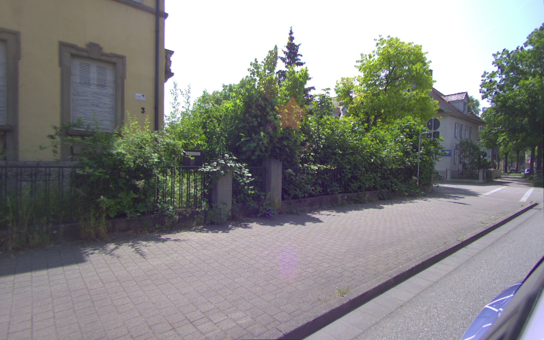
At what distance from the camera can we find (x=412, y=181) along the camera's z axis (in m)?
13.6

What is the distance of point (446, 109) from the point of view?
28285 mm

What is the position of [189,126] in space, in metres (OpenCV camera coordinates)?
(-3.03, -1.48, 10.75)

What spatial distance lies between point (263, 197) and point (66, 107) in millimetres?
5875

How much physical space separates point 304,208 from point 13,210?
21.6ft

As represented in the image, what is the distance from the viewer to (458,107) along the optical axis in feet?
98.8

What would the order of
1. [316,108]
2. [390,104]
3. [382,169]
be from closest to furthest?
1. [316,108]
2. [382,169]
3. [390,104]

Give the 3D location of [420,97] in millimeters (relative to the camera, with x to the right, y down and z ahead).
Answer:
(12446, -5455, 22978)

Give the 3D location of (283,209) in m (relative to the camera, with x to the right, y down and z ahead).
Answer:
(0.43, 1.17, 7.99)

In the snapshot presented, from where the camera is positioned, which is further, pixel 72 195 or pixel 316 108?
pixel 316 108

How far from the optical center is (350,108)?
2276 cm

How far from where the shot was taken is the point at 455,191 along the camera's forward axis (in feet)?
53.4

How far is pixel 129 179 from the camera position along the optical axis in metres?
5.64

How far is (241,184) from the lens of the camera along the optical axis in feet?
24.1

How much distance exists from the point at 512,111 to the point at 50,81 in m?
41.6

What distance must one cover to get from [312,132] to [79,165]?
297 inches

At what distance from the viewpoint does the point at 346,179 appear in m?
10.3

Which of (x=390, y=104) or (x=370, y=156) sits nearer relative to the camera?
(x=370, y=156)

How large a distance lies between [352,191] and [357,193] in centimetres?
28

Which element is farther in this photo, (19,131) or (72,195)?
(19,131)

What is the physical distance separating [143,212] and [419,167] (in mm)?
13225

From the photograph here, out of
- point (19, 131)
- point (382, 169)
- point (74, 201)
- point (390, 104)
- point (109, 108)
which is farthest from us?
point (390, 104)

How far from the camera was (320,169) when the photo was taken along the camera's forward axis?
9.41 meters
